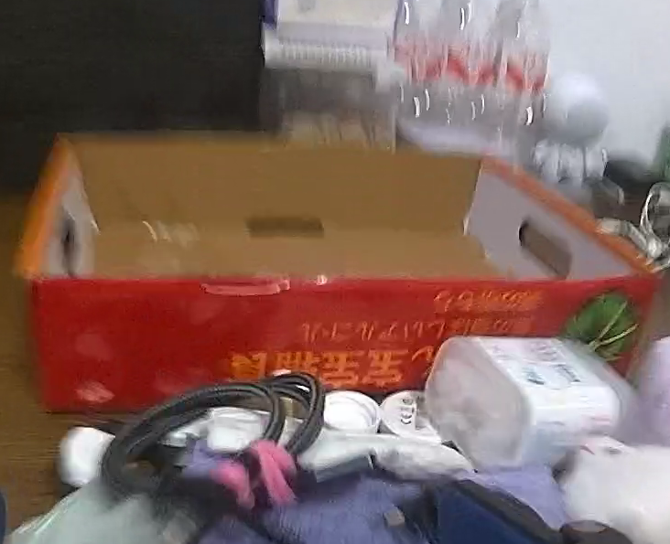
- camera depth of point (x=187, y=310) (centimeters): 29.1
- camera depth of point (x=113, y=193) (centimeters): 49.5
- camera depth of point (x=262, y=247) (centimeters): 48.5
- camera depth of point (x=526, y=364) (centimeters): 29.8
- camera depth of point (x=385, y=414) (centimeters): 31.3
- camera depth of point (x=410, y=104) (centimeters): 65.8
